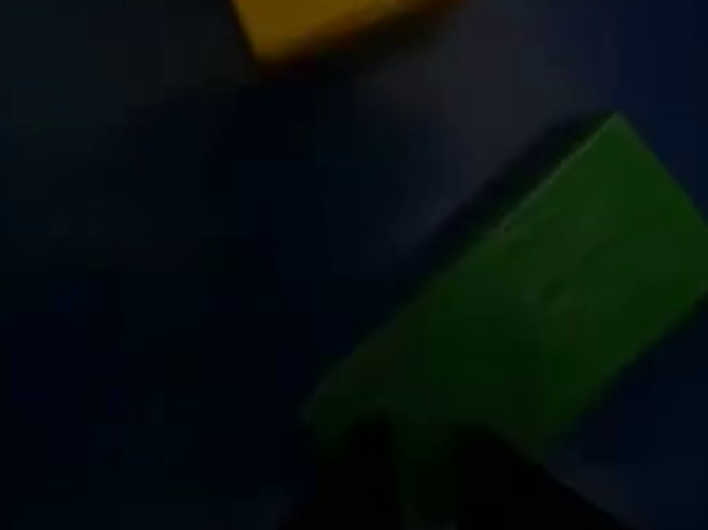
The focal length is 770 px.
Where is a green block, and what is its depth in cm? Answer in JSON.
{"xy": [597, 263], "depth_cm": 10.6}
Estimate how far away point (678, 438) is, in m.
0.124
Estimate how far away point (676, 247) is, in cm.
10.7
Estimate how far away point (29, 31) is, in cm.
10.7
